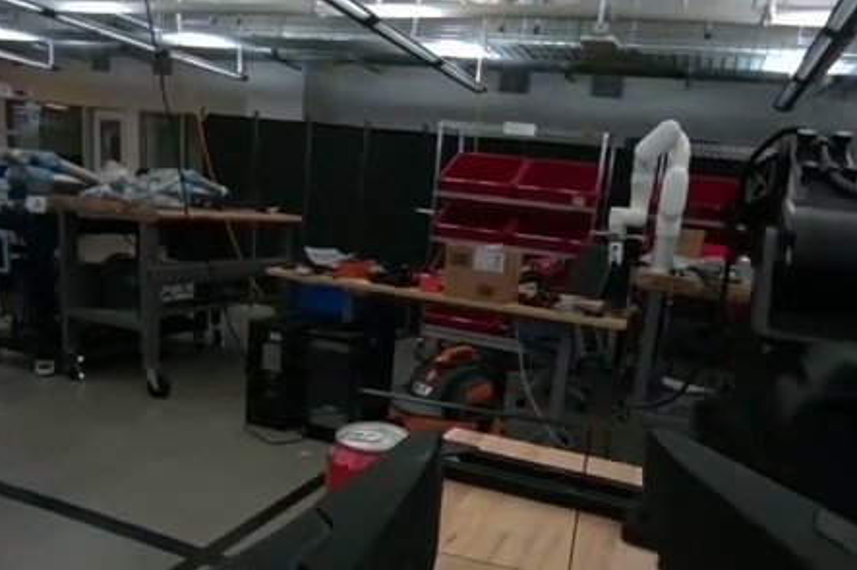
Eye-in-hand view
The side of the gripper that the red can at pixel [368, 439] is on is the left.
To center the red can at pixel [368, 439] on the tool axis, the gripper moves 10 cm to the left and 16 cm down.
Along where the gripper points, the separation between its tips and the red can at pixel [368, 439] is 32 cm.
